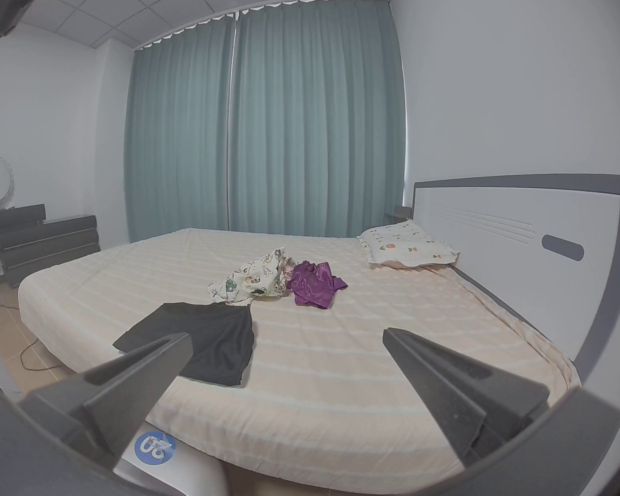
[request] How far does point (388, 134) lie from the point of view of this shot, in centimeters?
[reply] 170.0 centimeters
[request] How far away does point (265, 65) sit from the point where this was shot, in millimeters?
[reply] 1578 millimeters
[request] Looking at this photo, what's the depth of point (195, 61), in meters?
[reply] 1.571 meters
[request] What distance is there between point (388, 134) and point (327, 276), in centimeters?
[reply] 161.0 centimeters
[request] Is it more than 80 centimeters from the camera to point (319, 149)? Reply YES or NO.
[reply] YES
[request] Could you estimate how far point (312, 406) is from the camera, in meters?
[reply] 0.321 meters
